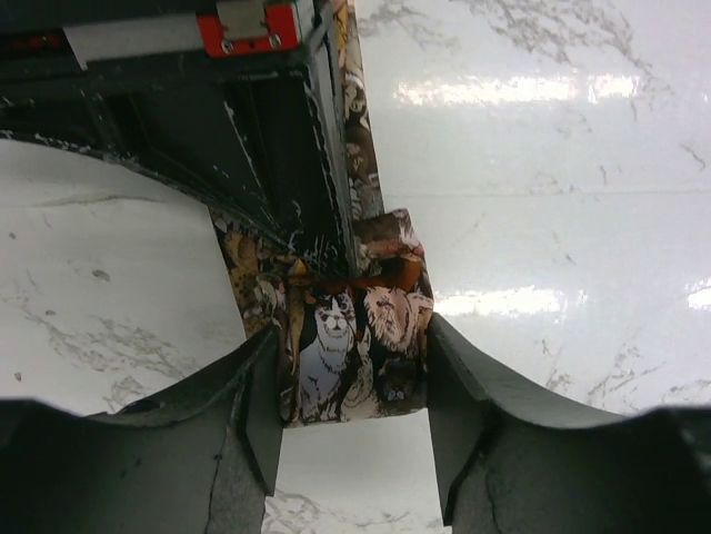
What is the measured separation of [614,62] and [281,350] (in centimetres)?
16.0

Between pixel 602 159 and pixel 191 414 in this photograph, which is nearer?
pixel 191 414

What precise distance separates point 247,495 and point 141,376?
0.120m

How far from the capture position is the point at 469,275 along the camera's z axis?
177 mm

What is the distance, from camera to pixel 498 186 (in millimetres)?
171

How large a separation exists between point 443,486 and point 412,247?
0.077 metres

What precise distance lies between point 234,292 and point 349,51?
0.098 metres

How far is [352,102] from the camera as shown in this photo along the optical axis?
6.10 inches

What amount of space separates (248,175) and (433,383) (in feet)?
0.268

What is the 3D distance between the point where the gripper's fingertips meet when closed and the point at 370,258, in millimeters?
23

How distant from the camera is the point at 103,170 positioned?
168 millimetres

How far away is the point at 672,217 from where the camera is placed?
0.173 meters

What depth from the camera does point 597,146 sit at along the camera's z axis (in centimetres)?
16.8

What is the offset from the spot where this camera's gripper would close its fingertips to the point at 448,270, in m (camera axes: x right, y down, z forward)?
(0.036, -0.018, 0.027)

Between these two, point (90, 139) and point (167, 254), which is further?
point (167, 254)

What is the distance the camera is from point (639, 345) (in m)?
0.183

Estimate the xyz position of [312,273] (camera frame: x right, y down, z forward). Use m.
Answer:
(-0.017, 0.001, 0.155)

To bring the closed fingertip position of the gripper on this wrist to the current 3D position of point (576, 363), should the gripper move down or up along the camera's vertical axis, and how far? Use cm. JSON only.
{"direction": "down", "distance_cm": 2.1}

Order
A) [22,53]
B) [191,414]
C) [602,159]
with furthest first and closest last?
[602,159], [22,53], [191,414]

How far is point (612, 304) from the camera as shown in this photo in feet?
0.590

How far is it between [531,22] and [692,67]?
6.4 cm

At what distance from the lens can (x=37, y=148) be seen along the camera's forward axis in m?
0.167

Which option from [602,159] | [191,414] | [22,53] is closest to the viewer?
[191,414]

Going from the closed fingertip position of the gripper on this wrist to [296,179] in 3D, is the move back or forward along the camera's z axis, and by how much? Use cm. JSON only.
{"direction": "back", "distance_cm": 1.9}

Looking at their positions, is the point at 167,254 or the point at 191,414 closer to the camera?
the point at 191,414

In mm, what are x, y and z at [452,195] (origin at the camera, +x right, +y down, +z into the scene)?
(35, -29, 171)

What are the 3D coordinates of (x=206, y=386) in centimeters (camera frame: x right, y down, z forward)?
(-3.1, 2.3, 8.6)
